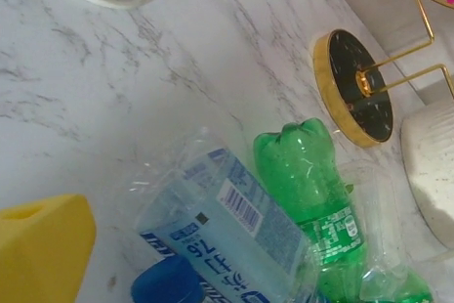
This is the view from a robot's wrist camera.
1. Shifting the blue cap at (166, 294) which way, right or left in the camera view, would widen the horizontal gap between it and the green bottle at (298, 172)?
Left
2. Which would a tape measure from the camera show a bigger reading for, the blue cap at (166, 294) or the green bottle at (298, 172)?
The green bottle
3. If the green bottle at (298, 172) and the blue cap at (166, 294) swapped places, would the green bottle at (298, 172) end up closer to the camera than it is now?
Yes
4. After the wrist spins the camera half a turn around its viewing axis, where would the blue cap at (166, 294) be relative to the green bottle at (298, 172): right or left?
Right
